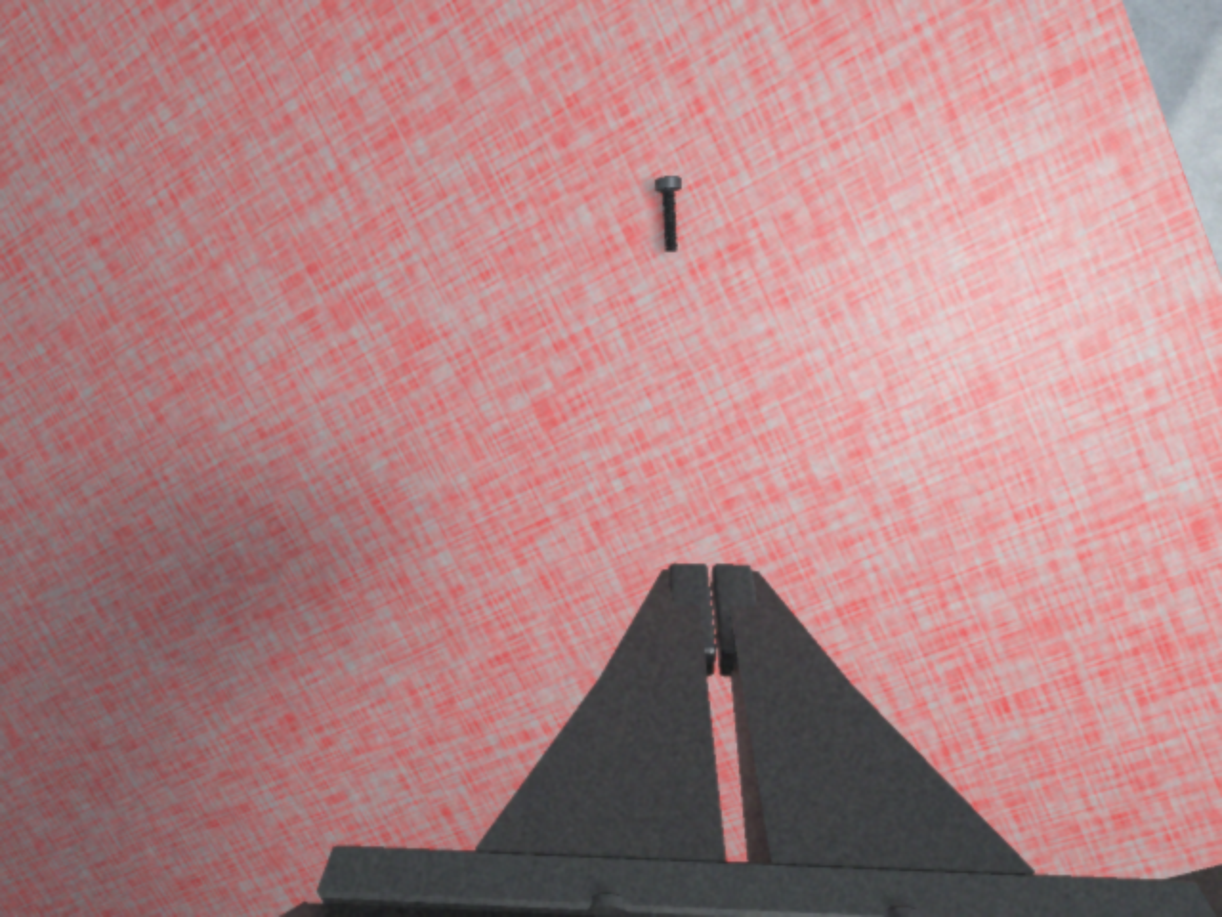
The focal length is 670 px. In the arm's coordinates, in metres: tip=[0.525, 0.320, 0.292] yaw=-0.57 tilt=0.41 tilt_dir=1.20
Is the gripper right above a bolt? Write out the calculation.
Bolt: at (669, 207)
Where the gripper would land: (708, 404)
Error right in the image: about -0.025 m
Error up in the image: about 0.115 m
Image right, in the arm's axes = (cos(yaw), sin(yaw)) = (cos(-0.57), sin(-0.57)) = (0.842, -0.540)
Image up, in the arm's axes = (-sin(yaw), cos(yaw)) = (0.540, 0.842)
Move = error right * image right + error up * image up = -0.025 * (0.842, -0.540) + 0.115 * (0.540, 0.842) = (0.041, 0.110) m
New position = tip + move = (0.525, 0.320) + (0.041, 0.110) = (0.566, 0.430) m
Length of the move = sqrt(0.041^2 + 0.110^2) = 0.117 m
Lined up (within 0.02 m)? 0.117 >= 0.02, so no
